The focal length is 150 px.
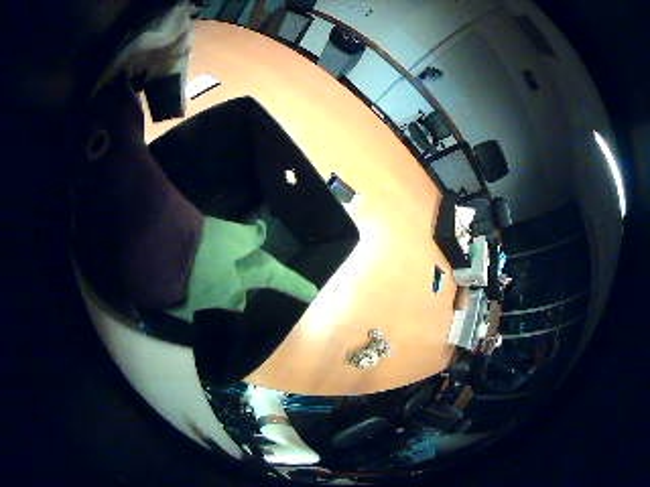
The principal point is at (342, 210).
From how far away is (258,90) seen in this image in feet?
1.656

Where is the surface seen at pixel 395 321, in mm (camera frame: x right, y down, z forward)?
(233, 487, 524)

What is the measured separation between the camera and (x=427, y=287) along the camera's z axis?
26.96 inches

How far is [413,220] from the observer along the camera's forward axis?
2.504 feet

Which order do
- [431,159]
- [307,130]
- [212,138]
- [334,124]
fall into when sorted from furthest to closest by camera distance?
[431,159]
[334,124]
[307,130]
[212,138]

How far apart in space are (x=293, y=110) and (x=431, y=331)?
4.444ft

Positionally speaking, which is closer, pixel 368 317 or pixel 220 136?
pixel 220 136

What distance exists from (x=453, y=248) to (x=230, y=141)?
1092 millimetres

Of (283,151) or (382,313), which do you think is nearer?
(283,151)

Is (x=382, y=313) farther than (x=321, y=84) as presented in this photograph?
No

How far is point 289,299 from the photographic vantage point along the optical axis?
0.573 feet

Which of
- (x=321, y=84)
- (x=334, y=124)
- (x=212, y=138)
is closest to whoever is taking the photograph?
(x=212, y=138)

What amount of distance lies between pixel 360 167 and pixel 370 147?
0.180 metres

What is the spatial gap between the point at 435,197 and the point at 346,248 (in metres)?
1.078

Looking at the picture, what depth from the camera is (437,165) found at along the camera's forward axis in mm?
2334

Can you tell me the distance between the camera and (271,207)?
0.411m

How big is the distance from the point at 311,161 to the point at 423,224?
0.704 metres

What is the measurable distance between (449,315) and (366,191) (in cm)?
105.3

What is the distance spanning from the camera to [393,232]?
2.146ft

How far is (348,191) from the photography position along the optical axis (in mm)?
596

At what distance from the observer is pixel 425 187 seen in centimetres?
95.8

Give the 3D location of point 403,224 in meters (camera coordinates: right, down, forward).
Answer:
(0.309, 0.081, 0.709)

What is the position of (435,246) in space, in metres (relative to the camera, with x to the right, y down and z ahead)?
(0.590, 0.241, 0.823)
